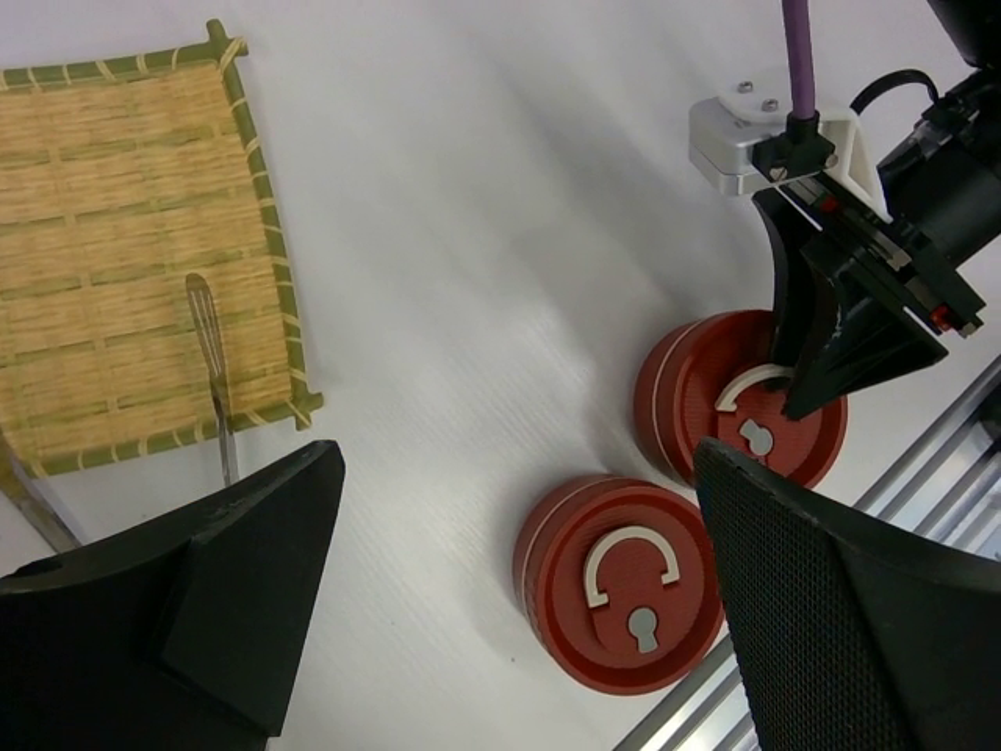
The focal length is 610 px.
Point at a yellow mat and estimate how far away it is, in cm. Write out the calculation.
Pixel: (125, 235)
Endpoints: (85, 64), (168, 449)
Apparent size = sqrt((168 - 85)^2 + (449 - 64)^2) = 394 px
Physical size ≈ 21.2 cm
Depth = focal length * physical size / apparent size = 610 * 21.2 / 394 = 32.8 cm
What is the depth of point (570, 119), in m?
0.395
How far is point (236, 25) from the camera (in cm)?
34.9
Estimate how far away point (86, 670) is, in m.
0.064
